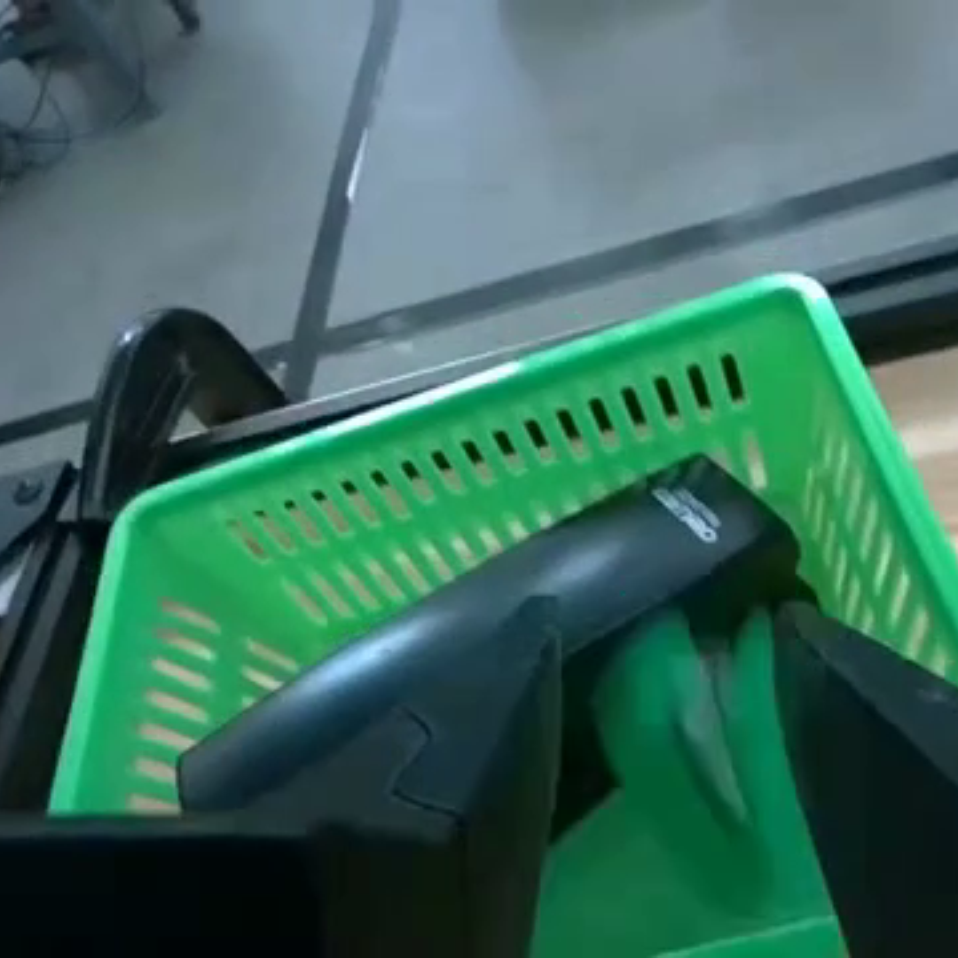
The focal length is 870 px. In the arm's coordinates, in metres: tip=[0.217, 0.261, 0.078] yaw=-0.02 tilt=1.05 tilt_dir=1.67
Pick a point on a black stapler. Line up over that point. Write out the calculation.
Black stapler: at (624, 565)
Going straight down, the gripper lands at: (700, 733)
Gap right in the image ≈ -0.009 m
Gap up in the image ≈ 0.025 m
Image right, in the arm's axes = (cos(yaw), sin(yaw)) = (cos(-0.02), sin(-0.02)) = (1.000, -0.020)
Image up, in the arm's axes = (-sin(yaw), cos(yaw)) = (0.020, 1.000)
Move = gap right * image right + gap up * image up = -0.009 * (1.000, -0.020) + 0.025 * (0.020, 1.000) = (-0.008, 0.025) m
New position = tip + move = (0.217, 0.261) + (-0.008, 0.025) = (0.209, 0.286) m
Length of the move = sqrt((-0.008)^2 + 0.025^2) = 0.026 m
Already lined up (within 0.02 m)? 0.026 >= 0.02, so no
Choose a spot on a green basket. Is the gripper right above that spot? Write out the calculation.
Green basket: at (528, 456)
Going straight down, the gripper lands at: (700, 733)
Gap right in the image ≈ -0.028 m
Gap up in the image ≈ 0.057 m
Image right, in the arm's axes = (cos(yaw), sin(yaw)) = (cos(-0.02), sin(-0.02)) = (1.000, -0.020)
Image up, in the arm's axes = (-sin(yaw), cos(yaw)) = (0.020, 1.000)
Move = gap right * image right + gap up * image up = -0.028 * (1.000, -0.020) + 0.057 * (0.020, 1.000) = (-0.027, 0.058) m
New position = tip + move = (0.217, 0.261) + (-0.027, 0.058) = (0.190, 0.319) m
Length of the move = sqrt((-0.027)^2 + 0.058^2) = 0.064 m
Lined up (within 0.02 m)? 0.064 >= 0.02, so no
